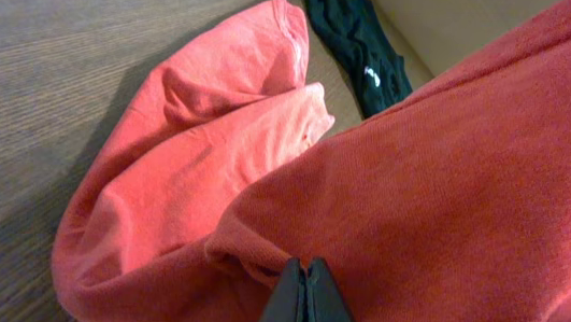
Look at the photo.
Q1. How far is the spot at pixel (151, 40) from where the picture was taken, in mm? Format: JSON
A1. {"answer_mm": 288}

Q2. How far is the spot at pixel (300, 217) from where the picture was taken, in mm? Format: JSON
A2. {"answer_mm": 119}

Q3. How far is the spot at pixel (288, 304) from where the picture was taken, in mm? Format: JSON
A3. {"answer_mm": 69}

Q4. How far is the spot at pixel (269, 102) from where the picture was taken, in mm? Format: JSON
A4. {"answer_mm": 279}

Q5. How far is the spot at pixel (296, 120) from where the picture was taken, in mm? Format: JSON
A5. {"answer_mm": 305}

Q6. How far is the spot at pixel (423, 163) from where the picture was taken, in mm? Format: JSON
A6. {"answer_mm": 107}

